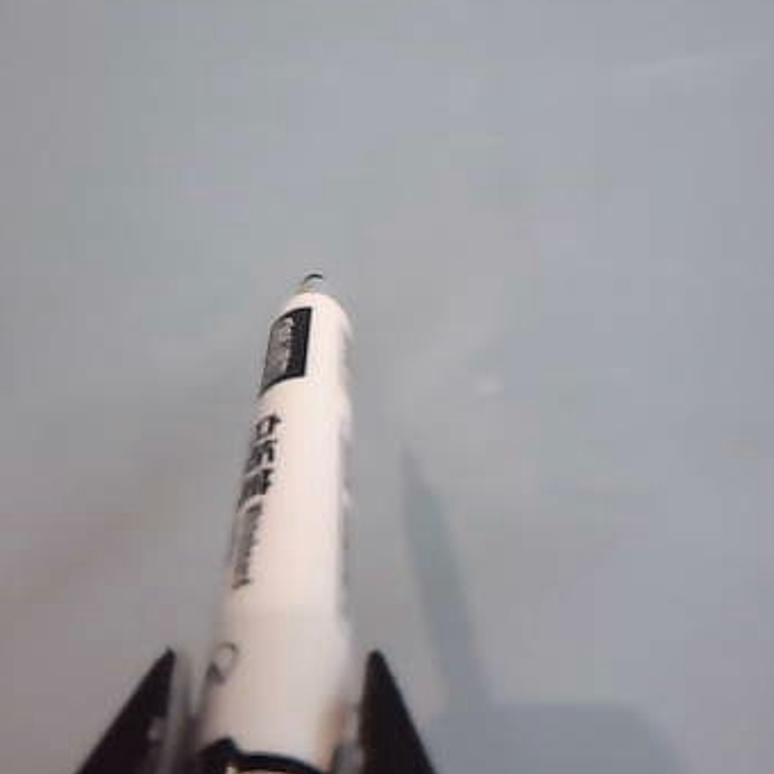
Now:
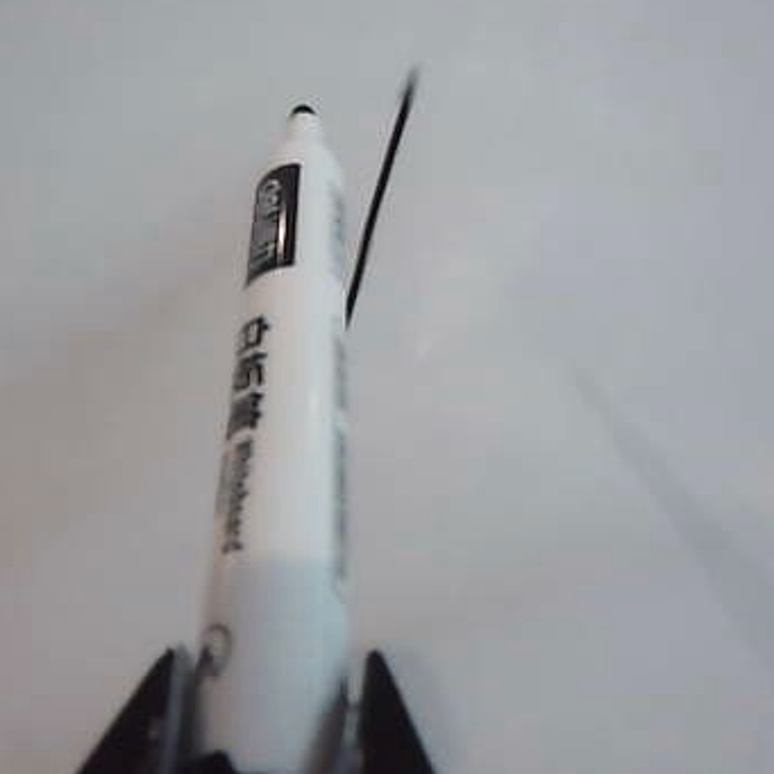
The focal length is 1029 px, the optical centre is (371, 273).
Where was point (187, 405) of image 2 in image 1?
[37, 563]
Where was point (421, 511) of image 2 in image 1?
[163, 617]
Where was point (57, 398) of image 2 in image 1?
out of view
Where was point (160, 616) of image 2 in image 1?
[47, 691]
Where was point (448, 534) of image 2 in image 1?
[179, 629]
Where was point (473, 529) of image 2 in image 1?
[191, 625]
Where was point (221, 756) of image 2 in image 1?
on the gripper
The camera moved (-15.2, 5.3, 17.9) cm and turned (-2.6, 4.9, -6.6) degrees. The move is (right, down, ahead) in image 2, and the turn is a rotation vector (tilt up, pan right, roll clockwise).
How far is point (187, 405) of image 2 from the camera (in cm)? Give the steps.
In image 1: (37, 563)
Lens distortion: small
With the camera's turn undone = (37, 563) rotated by (2.6, -4.9, 6.6) degrees = (-88, 476)
Disparity in x = -88 - 187 = -275 px
Pixels from centre = -88 - 371 = -459 px
Depth = (focal length · move right - pixels from centre · move ahead) / disparity = (1029 · (-15.2) - (-459) · 17.9) / (-275) = (-15640.8 - (-8216.1)) / (-275) = -7424.7 / (-275) = 27.0 cm
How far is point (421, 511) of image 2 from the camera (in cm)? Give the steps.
In image 1: (163, 617)
Lens distortion: small
With the camera's turn undone = (163, 617) rotated by (2.6, -4.9, 6.6) degrees = (37, 542)
Disparity in x = 37 - 421 = -384 px
Pixels from centre = 37 - 371 = -334 px
Depth = (focal length · move right - pixels from centre · move ahead) / disparity = (1029 · (-15.2) - (-334) · 17.9) / (-384) = (-15640.8 - (-5978.6)) / (-384) = -9662.2 / (-384) = 25.2 cm
